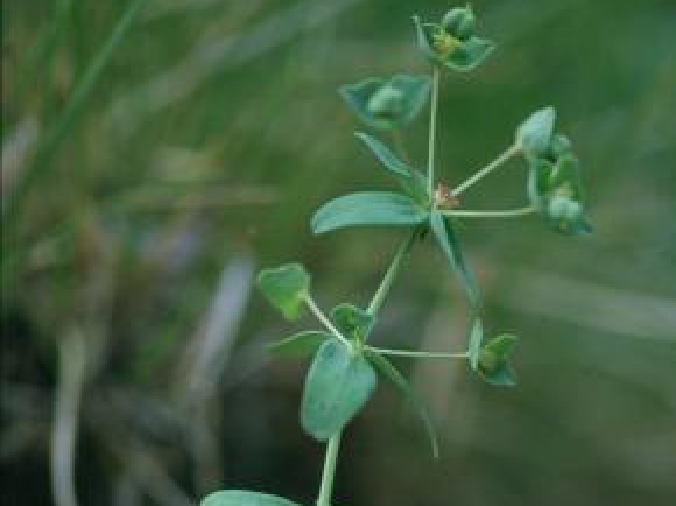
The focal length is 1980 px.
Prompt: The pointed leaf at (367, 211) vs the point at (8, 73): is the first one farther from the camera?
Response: No

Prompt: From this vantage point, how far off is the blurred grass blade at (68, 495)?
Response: Around 314 mm

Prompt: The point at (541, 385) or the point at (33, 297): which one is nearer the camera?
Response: The point at (33, 297)

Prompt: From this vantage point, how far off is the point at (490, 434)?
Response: Around 411 mm

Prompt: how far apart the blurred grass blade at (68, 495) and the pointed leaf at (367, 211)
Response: Around 101 mm

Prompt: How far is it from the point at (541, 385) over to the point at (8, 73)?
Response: Around 139 mm

